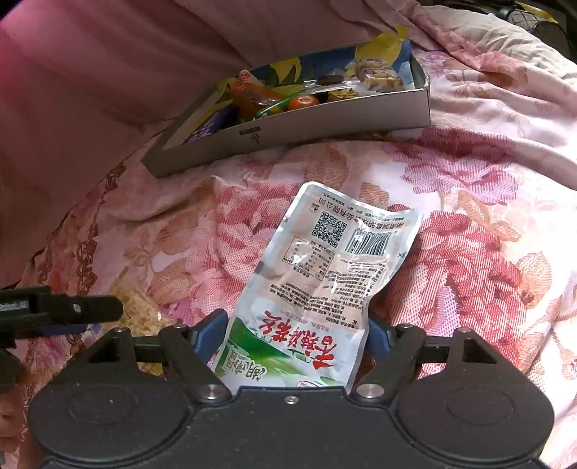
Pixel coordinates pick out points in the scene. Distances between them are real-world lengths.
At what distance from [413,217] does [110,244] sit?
0.330 m

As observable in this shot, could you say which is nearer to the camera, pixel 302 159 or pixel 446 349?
pixel 446 349

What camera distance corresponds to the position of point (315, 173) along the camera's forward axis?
0.742ft

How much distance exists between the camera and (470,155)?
18.8 centimetres

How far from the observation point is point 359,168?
20.6 cm

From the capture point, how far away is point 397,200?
0.606 feet

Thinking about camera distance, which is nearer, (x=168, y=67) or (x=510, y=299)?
(x=510, y=299)

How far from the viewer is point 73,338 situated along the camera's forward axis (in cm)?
22.4

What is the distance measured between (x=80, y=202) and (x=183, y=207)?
0.322 m

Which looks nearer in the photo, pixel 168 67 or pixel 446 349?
pixel 446 349

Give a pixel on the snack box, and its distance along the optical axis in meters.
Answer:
(307, 123), 0.223 meters

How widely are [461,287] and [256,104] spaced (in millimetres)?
271

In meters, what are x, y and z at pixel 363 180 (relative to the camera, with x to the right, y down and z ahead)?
(0.057, -0.053, 0.201)

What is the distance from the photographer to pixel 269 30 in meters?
0.407

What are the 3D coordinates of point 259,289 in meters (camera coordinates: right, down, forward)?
(-0.017, 0.022, 0.147)

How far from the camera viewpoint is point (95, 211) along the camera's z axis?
1.216 feet

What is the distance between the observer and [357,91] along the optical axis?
195 mm

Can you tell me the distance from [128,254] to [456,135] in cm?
35.2

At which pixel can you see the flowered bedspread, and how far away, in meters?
(469, 224), 0.156 meters
